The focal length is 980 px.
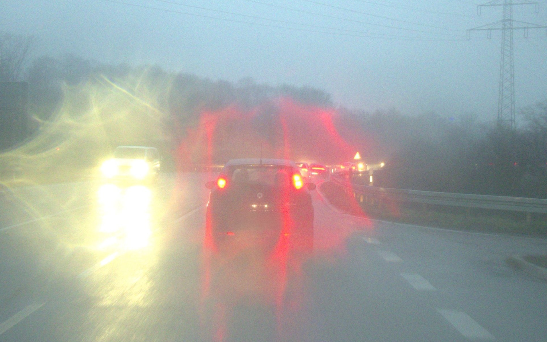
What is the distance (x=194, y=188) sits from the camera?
545 inches

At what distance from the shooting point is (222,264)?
1364 centimetres

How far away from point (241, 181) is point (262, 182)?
29 cm

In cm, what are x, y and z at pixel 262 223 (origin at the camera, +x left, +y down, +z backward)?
(16, 73, -1370)

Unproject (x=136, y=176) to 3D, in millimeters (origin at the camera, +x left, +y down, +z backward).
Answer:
(6612, 273, -47268)

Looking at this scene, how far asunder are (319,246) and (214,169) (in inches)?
71.2

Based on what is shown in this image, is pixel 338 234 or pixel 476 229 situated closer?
pixel 338 234

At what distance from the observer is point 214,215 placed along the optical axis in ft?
44.6

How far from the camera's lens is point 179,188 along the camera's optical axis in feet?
44.4

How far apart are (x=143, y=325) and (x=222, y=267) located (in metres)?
5.16

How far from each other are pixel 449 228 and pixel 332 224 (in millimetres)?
10168

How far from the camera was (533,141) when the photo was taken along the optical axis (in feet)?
89.5

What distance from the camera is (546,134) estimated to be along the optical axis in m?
28.3

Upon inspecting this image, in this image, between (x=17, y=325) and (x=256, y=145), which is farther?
(x=256, y=145)

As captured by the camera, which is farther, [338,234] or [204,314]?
[338,234]

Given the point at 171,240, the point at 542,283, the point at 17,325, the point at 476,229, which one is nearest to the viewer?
the point at 17,325

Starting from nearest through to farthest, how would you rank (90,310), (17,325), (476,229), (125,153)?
(17,325)
(90,310)
(476,229)
(125,153)

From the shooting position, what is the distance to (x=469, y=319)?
9.18 metres

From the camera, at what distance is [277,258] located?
13.7 m

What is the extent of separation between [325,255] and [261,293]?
103 cm

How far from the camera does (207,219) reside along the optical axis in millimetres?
13701

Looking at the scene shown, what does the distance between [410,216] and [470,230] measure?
2.94m

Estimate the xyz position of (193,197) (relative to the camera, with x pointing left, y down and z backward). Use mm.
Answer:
(1104, 373, -13614)
